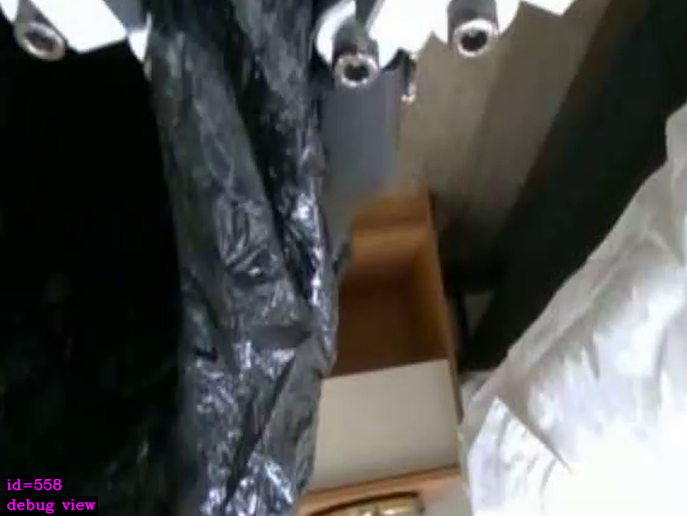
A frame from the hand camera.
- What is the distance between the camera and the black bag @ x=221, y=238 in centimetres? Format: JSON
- {"answer_cm": 9.7}
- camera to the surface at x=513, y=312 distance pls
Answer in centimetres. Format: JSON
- {"answer_cm": 106.9}
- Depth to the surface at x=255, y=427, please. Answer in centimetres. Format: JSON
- {"answer_cm": 11.0}
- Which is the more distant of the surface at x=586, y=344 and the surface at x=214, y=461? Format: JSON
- {"answer": "surface at x=586, y=344"}
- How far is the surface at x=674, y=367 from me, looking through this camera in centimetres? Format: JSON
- {"answer_cm": 53.5}
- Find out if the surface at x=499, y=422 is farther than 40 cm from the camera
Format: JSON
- {"answer": true}
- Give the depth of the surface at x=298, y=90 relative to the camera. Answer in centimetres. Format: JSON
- {"answer_cm": 9.6}
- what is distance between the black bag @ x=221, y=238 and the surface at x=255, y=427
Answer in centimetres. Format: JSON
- {"answer_cm": 2.9}
